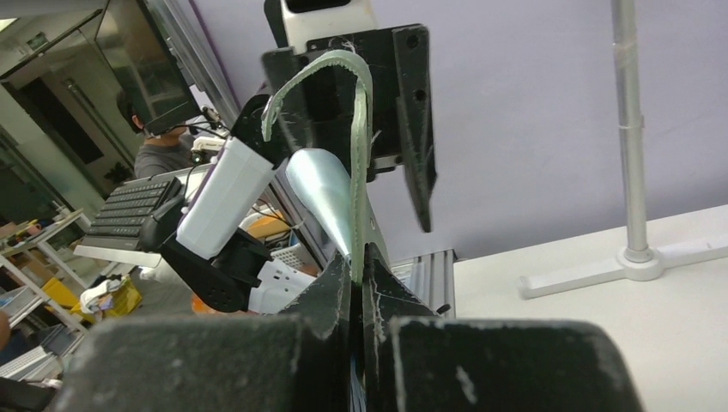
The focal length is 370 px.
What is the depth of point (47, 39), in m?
4.005
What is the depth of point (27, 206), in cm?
428.2
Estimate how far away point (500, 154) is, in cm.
67.7
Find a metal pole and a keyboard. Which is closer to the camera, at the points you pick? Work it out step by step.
Metal pole: at (638, 255), depth ≈ 55.6 cm
Keyboard: at (142, 195), depth ≈ 69.9 cm
Comparison: 55.6 < 69.9
Answer: metal pole
